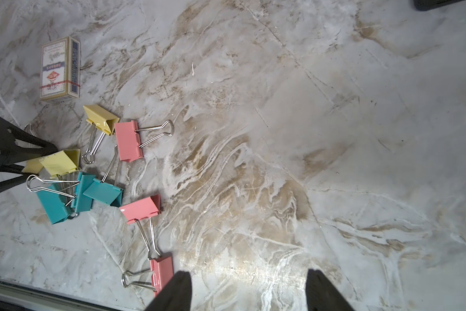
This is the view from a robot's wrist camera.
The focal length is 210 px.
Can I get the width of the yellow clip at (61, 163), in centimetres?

Approximately 3.2 cm.

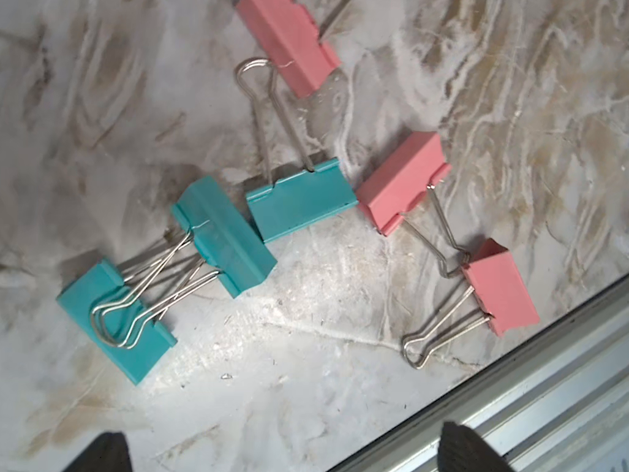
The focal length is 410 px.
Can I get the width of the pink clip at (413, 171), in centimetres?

Approximately 2.8 cm.

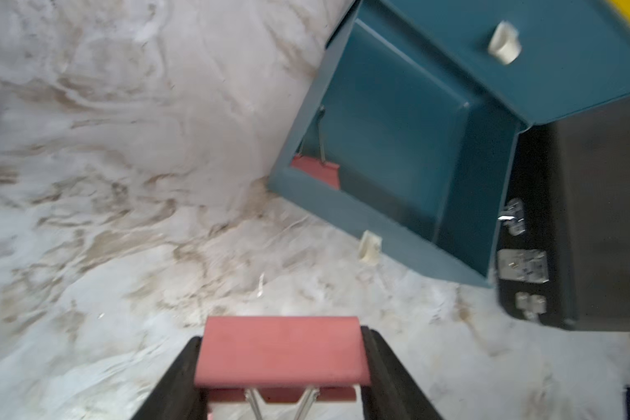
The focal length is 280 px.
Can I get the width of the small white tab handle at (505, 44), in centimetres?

Approximately 2.1 cm.

